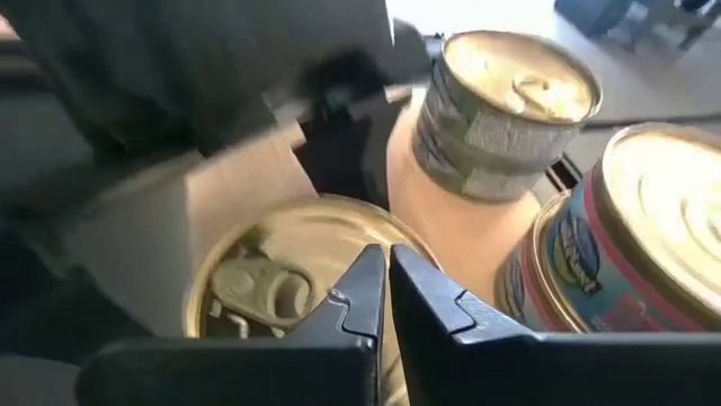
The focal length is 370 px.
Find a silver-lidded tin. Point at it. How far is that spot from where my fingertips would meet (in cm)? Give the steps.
Where the fingertips would meet: at (395, 264), depth: about 10.9 cm
Silver-lidded tin: at (512, 102), depth: about 17.9 cm
Ahead = object depth - fingertip depth = 17.9 - 10.9 = 7.0 cm
Right of the fingertips: about 6.4 cm
Down from the fingertips: about -6.7 cm
Total distance = sqrt(ahead^2 + right^2 + down^2) = sqrt(7.0^2 + 6.4^2 + (-6.7)^2) = 11.6 cm
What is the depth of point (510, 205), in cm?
22.5
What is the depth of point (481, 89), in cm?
17.8
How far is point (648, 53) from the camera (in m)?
2.74
